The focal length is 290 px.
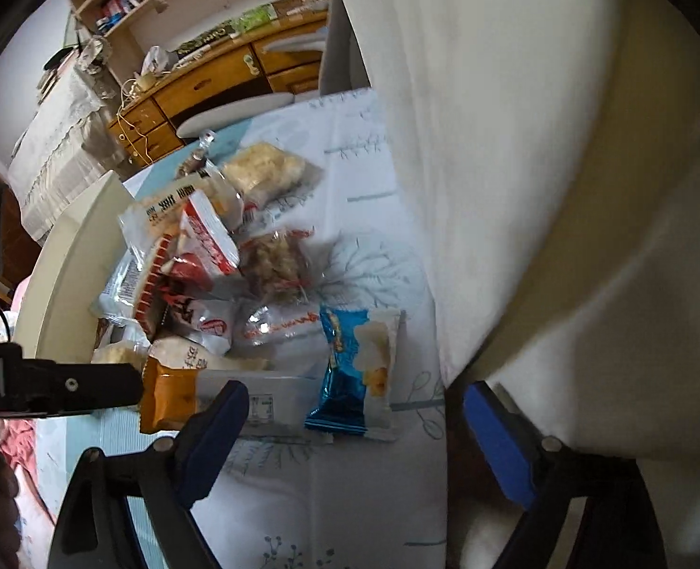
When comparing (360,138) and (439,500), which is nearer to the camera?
(439,500)

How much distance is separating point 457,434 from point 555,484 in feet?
0.356

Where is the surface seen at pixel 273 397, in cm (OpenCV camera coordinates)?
(-4.6, 6.5, 15.7)

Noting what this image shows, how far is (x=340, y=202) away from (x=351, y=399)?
0.166 m

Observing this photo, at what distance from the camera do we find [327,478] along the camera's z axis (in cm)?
14.8

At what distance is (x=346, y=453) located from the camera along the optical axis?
0.153 metres

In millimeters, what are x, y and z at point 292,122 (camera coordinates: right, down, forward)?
(-78, -221, 345)

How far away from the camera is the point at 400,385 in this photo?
0.544ft

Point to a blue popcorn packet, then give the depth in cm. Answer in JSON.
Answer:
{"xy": [355, 369], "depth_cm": 15.3}

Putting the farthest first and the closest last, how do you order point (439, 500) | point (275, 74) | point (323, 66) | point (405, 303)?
1. point (275, 74)
2. point (323, 66)
3. point (405, 303)
4. point (439, 500)

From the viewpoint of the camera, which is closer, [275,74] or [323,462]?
[323,462]

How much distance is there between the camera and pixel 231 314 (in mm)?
188

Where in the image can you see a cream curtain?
(568, 189)

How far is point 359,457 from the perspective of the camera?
0.494 feet

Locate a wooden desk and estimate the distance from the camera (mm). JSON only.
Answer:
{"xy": [222, 80], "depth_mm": 824}

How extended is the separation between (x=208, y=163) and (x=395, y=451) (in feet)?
1.074

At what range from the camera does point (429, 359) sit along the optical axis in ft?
0.554

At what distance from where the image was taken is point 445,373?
0.150 m

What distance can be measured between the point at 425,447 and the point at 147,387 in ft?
0.601

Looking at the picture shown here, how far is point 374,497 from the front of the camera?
0.137 m
